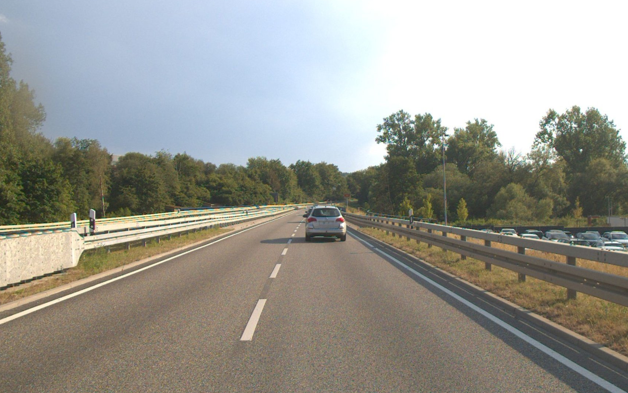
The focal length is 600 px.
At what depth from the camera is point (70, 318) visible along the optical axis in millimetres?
8375

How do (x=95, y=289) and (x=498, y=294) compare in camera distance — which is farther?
(x=95, y=289)

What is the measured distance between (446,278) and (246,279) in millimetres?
4385

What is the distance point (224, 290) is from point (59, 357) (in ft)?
17.7

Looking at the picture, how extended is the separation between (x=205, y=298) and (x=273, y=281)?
9.58 ft

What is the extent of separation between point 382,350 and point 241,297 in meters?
4.37

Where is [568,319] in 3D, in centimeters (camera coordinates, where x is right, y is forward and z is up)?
(331, 764, -152)

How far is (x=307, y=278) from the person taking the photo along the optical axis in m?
13.4

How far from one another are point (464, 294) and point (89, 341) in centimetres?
663

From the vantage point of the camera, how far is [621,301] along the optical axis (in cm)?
659

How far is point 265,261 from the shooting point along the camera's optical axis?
706 inches

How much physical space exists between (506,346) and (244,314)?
3754 millimetres

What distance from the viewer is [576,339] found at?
6.66 metres

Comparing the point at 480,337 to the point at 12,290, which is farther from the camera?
the point at 12,290

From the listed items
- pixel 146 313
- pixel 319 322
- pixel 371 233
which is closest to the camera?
pixel 319 322

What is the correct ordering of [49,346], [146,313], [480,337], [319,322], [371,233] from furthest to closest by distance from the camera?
[371,233], [146,313], [319,322], [480,337], [49,346]

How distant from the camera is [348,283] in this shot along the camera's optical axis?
496 inches

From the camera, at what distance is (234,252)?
22.6 m

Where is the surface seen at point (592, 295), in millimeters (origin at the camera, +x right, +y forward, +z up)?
(3451, 7291, -1171)

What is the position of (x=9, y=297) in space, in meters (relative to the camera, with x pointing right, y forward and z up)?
(-5.36, 10.65, -1.70)

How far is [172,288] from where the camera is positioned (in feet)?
38.2

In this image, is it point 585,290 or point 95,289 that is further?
point 95,289

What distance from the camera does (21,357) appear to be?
6.18m
